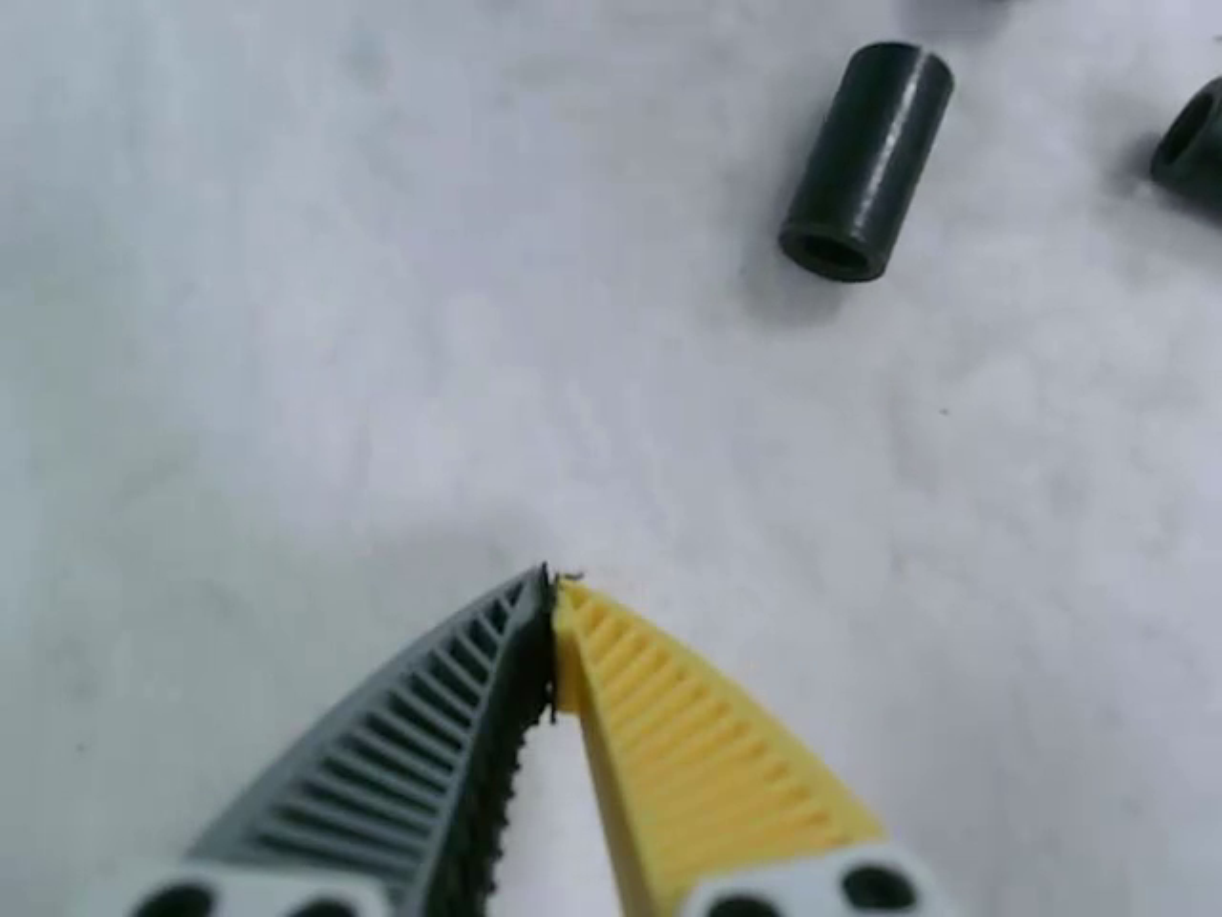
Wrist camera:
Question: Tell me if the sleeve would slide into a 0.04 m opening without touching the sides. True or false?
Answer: true

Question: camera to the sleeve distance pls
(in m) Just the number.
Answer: 0.133

